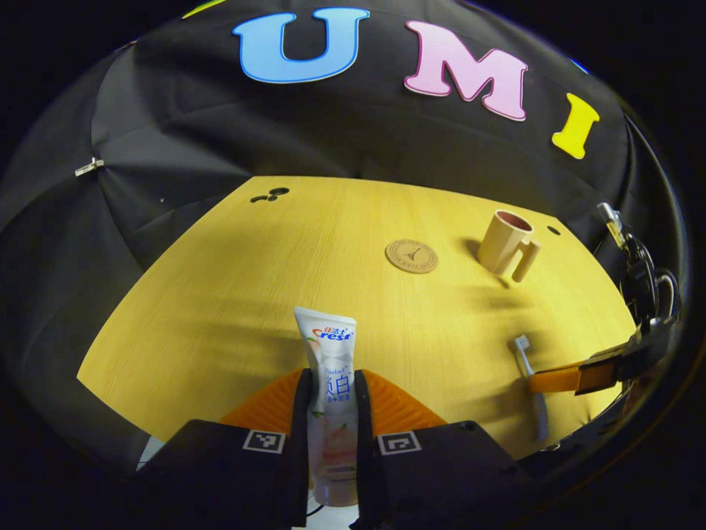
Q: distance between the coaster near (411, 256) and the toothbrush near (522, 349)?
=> 10.0 in
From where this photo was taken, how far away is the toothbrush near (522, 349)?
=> 9.7 in
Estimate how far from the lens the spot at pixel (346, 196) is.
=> 23.3 in
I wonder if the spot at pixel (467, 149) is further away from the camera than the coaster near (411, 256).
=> yep
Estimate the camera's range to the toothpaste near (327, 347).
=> 5.2 in
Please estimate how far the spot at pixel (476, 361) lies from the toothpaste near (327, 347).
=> 8.5 in
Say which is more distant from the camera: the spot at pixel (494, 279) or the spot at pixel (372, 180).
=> the spot at pixel (372, 180)
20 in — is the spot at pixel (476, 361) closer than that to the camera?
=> yep
